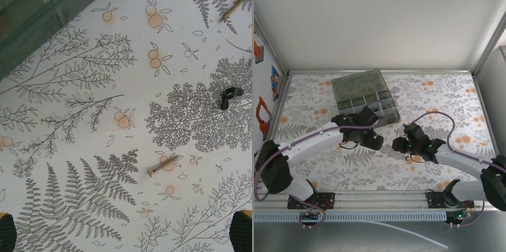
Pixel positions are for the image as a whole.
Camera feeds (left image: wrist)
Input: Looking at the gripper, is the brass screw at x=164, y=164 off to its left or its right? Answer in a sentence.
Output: The side of the gripper that the brass screw at x=164, y=164 is on is the right.
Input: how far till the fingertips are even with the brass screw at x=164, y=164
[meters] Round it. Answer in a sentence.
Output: The approach-axis offset between the TCP and the brass screw at x=164, y=164 is 0.12 meters.
